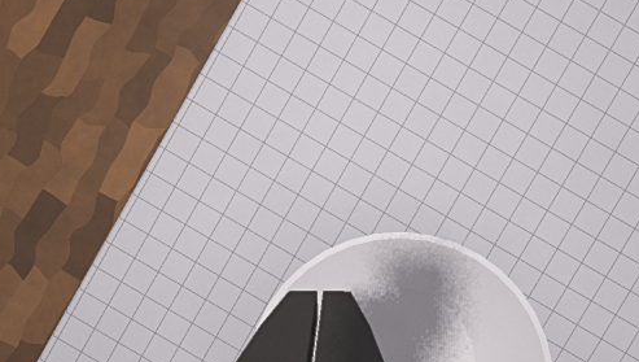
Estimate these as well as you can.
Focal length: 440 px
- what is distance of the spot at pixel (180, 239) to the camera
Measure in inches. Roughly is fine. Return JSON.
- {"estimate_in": 10}
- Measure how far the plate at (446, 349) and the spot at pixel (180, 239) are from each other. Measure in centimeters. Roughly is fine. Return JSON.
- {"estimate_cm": 15}
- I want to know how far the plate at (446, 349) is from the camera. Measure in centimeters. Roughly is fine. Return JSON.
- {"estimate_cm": 23}
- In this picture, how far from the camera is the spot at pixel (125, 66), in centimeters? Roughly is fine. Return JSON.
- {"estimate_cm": 93}
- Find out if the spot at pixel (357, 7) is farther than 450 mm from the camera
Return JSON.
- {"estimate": false}
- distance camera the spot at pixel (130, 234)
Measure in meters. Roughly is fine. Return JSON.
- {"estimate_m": 0.25}
